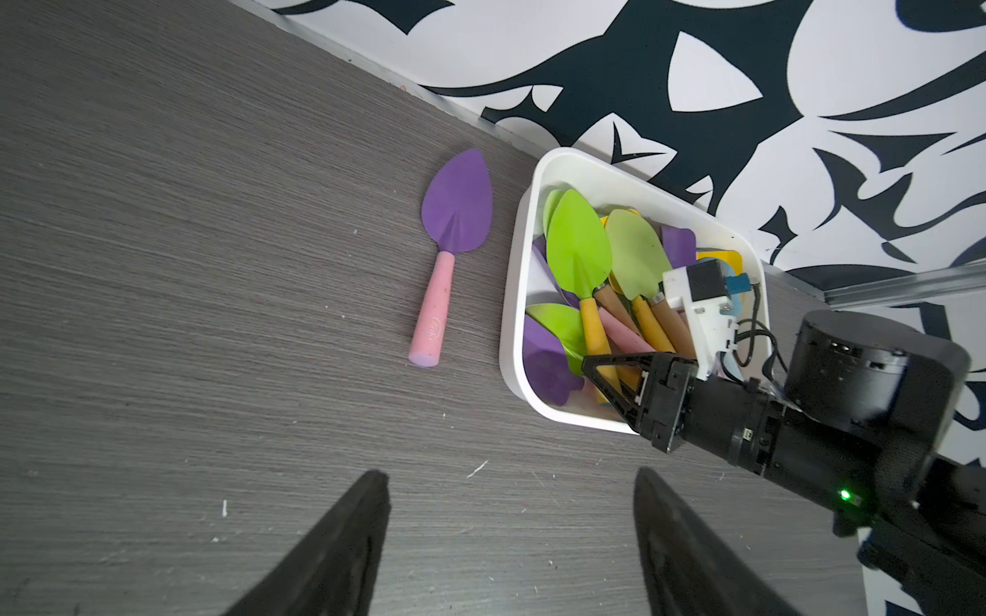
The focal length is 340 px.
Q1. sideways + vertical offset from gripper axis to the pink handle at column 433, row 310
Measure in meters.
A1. 0.061 m to the left, then 0.058 m down

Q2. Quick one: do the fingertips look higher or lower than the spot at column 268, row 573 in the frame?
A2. Higher

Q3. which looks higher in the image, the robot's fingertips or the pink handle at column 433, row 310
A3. The pink handle at column 433, row 310

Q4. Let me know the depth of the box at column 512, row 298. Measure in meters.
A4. 0.311 m

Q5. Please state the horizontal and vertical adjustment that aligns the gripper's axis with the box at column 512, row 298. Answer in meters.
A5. 0.009 m to the right, then 0.054 m down

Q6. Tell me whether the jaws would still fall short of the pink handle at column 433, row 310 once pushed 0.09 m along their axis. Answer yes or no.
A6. Yes

